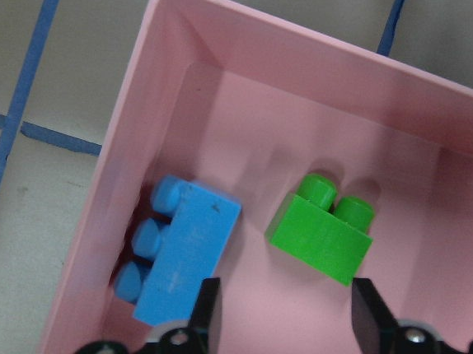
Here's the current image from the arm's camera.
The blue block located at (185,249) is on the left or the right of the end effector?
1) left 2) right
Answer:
1
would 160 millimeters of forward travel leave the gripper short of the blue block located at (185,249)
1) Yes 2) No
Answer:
2
